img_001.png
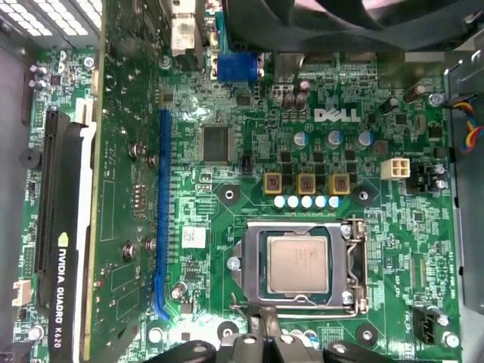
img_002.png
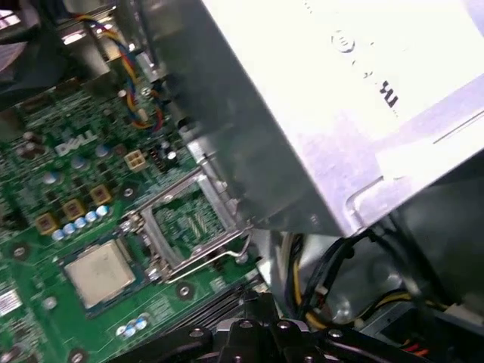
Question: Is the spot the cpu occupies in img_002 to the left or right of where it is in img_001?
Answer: left

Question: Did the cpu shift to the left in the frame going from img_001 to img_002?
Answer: yes

